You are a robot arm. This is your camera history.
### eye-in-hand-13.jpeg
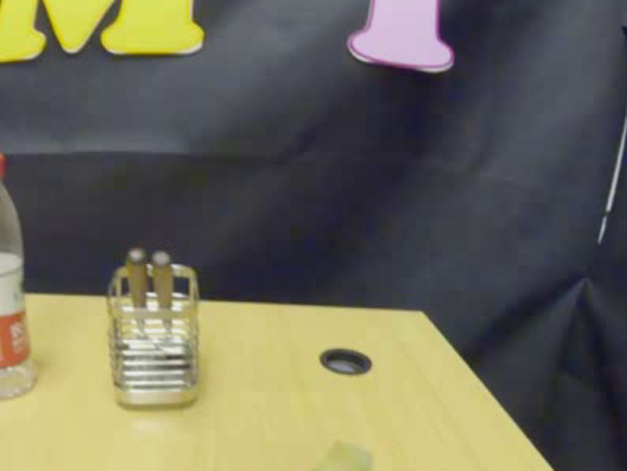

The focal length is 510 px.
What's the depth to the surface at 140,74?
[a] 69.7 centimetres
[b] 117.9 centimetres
[a] 69.7 centimetres
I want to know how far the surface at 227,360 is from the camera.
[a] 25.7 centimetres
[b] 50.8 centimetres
[b] 50.8 centimetres
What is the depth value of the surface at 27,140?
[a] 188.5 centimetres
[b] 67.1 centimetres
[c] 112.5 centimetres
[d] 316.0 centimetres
[b] 67.1 centimetres
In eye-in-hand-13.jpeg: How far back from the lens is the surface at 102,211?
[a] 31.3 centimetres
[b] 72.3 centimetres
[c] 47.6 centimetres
[b] 72.3 centimetres
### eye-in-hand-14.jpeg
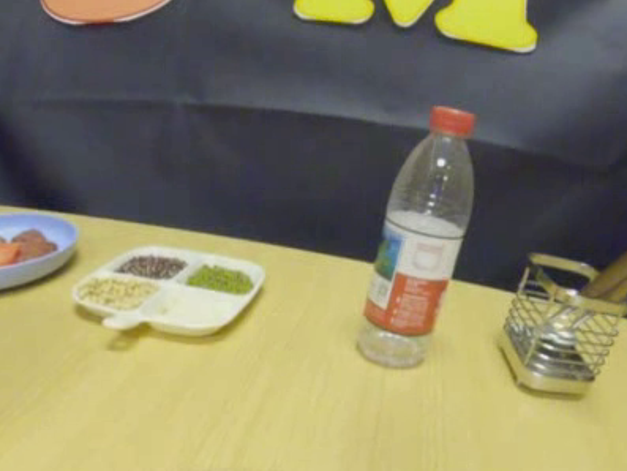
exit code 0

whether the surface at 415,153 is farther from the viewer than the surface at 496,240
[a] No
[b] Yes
[a] No
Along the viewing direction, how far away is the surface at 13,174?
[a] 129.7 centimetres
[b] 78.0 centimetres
[b] 78.0 centimetres
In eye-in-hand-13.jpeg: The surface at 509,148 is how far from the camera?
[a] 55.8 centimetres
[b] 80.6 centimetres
[b] 80.6 centimetres
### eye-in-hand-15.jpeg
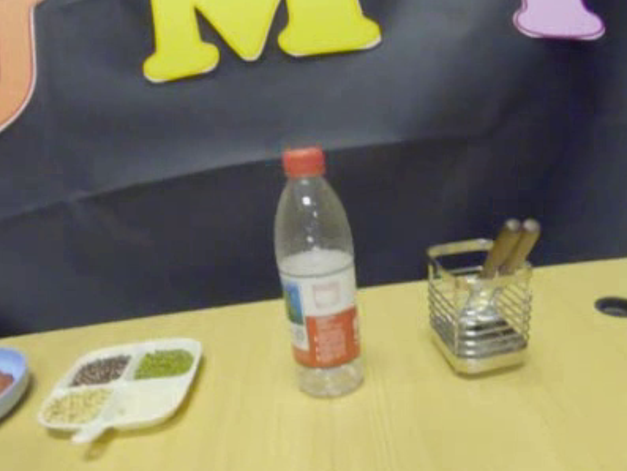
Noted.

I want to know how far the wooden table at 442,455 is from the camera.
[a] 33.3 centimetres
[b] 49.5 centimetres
[a] 33.3 centimetres
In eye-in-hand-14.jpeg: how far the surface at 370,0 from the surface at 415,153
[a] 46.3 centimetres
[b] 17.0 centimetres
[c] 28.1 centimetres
[a] 46.3 centimetres
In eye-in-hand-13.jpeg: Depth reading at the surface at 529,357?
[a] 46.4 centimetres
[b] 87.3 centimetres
[b] 87.3 centimetres
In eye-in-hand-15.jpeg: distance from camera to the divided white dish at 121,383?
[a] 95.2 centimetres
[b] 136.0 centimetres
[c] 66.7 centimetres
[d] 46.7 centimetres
[d] 46.7 centimetres
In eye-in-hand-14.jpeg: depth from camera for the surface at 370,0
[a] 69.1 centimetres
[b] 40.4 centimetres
[a] 69.1 centimetres
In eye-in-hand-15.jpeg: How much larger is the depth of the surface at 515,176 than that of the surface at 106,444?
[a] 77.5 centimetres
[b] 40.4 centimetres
[b] 40.4 centimetres
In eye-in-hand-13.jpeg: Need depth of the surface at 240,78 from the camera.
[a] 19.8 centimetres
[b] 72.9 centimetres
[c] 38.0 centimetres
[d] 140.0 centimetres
[b] 72.9 centimetres
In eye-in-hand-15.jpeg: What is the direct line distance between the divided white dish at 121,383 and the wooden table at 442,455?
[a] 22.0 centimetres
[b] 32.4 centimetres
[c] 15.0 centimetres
[b] 32.4 centimetres
